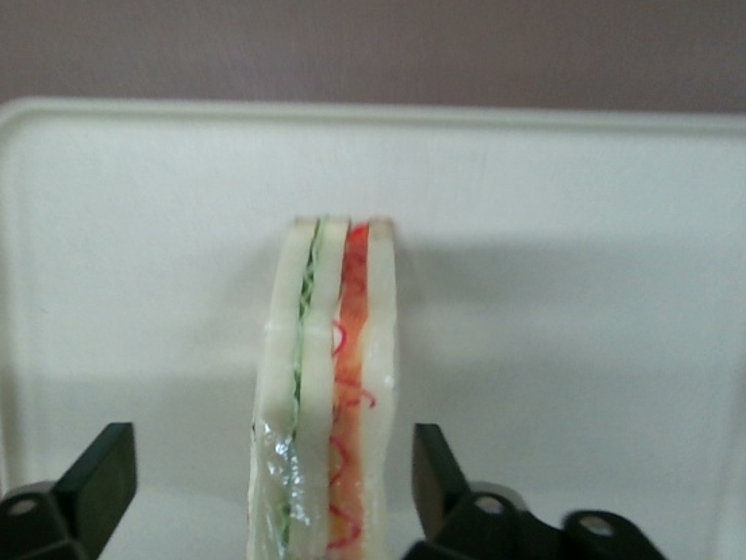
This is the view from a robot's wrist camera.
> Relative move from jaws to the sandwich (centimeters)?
1.5 cm to the right, 0.4 cm up and 1.4 cm forward, relative to the hand.
